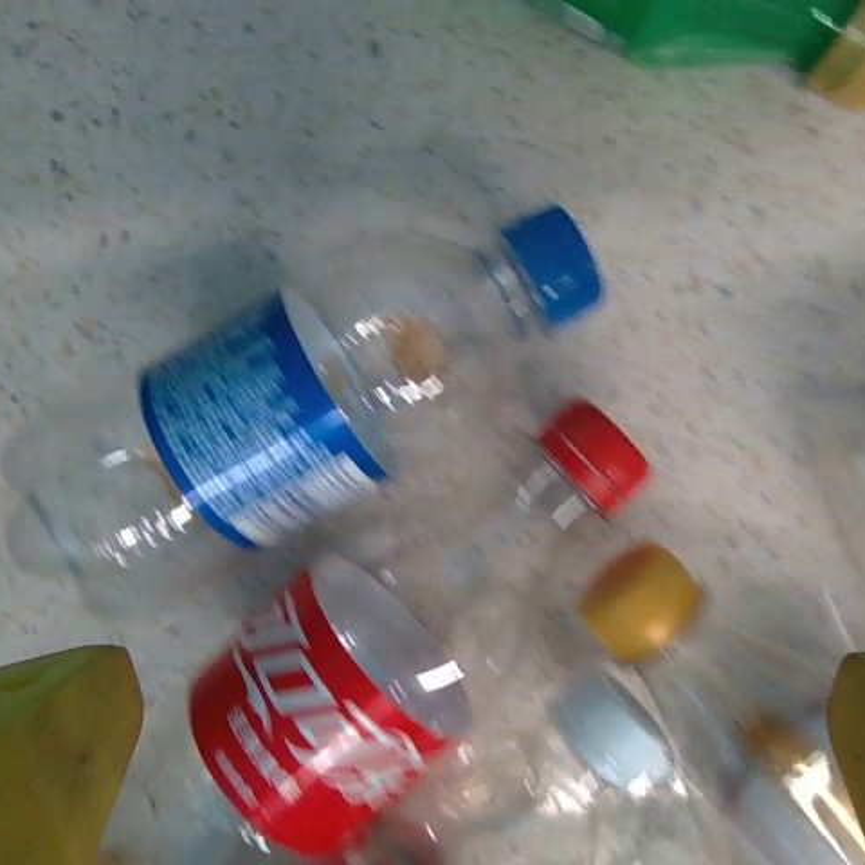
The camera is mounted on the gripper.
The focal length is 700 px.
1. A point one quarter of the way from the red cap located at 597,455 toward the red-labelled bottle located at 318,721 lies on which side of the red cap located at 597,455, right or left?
left
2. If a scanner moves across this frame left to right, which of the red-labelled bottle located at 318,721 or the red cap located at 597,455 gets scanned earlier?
the red-labelled bottle
